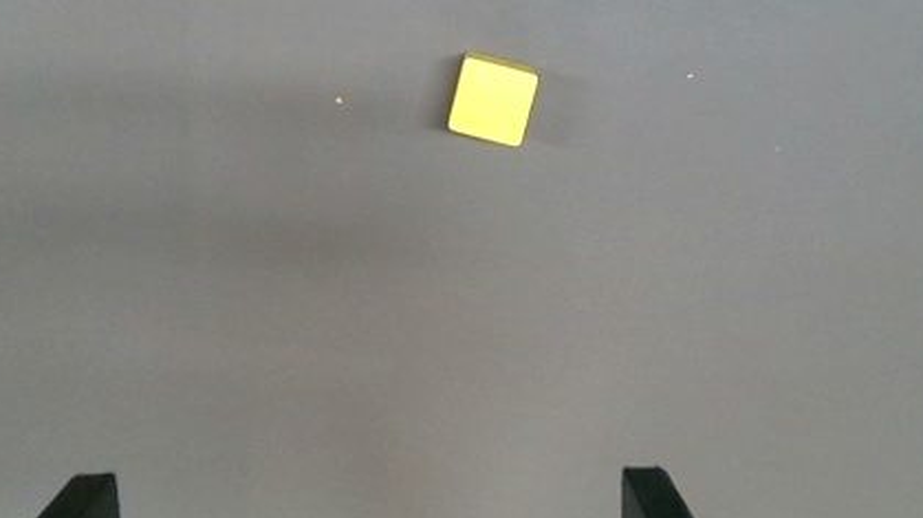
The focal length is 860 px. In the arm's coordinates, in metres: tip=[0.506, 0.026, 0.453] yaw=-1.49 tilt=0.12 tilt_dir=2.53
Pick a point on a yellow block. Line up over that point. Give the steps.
Yellow block: pixel (494, 95)
Where the gripper would land: (455, 133)
Error right in the picture: about 0.026 m
Error up in the picture: about 0.025 m
Picture right, in the arm's axes = (cos(yaw), sin(yaw)) = (cos(-1.49), sin(-1.49)) = (0.081, -0.997)
Picture up, in the arm's axes = (-sin(yaw), cos(yaw)) = (0.997, 0.081)
Move = error right * picture right + error up * picture up = 0.026 * (0.081, -0.997) + 0.025 * (0.997, 0.081) = (0.027, -0.024) m
Goal = tip + move = (0.506, 0.026) + (0.027, -0.024) = (0.533, 0.002) m
Distance to move = sqrt(0.027^2 + (-0.024)^2) = 0.036 m
Lined up already (within 0.02 m)? 0.036 >= 0.02, so no
